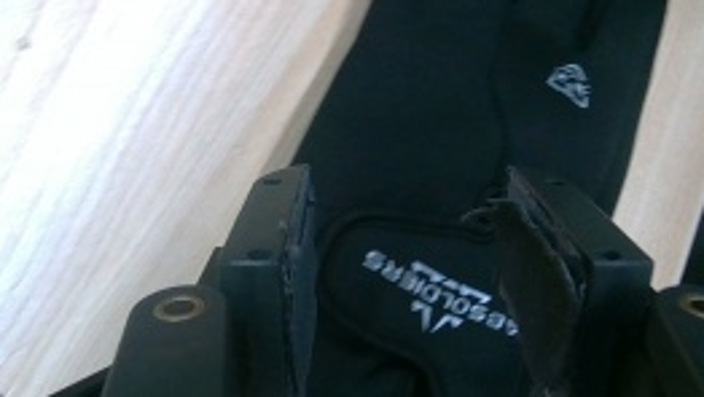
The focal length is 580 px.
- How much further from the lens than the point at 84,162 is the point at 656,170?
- Around 32 millimeters
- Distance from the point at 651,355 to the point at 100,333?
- Around 147 millimeters
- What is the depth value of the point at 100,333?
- Around 167 millimeters
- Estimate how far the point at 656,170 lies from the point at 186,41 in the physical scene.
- Around 174 millimeters
